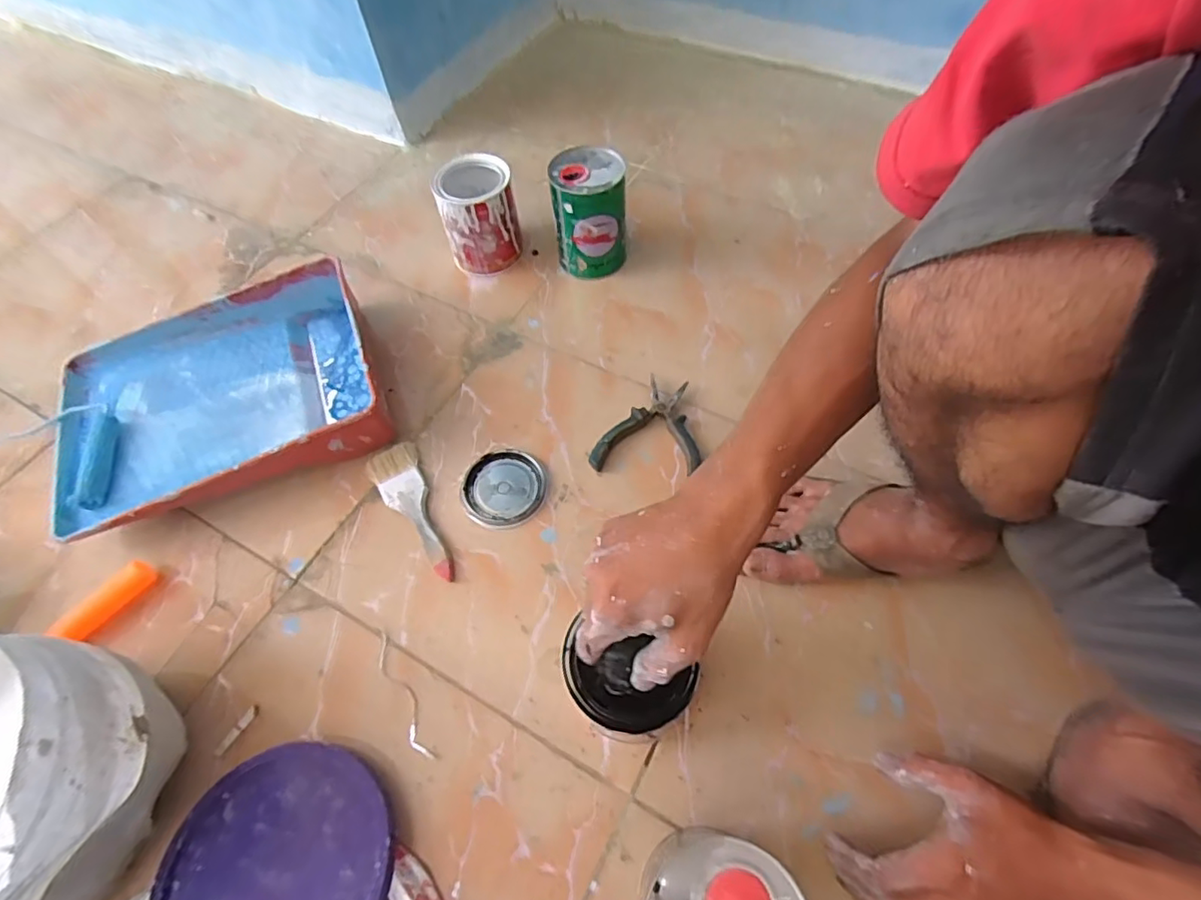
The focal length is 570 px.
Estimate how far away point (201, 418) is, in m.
0.657
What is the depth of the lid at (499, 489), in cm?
64.8
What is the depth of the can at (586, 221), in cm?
78.2
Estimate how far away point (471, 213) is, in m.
0.754
